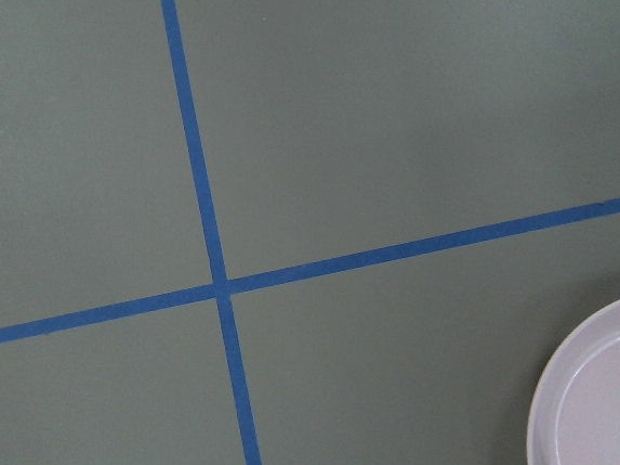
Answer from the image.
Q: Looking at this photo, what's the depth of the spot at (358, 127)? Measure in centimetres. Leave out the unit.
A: 35.9
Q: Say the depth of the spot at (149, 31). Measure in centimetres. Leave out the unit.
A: 36.8
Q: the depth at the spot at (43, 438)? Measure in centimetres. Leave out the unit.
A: 33.2
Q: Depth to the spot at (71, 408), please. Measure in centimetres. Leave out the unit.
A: 33.4
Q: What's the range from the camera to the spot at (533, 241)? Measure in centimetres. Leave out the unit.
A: 34.7
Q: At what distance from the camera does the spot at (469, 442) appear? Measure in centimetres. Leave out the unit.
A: 33.0
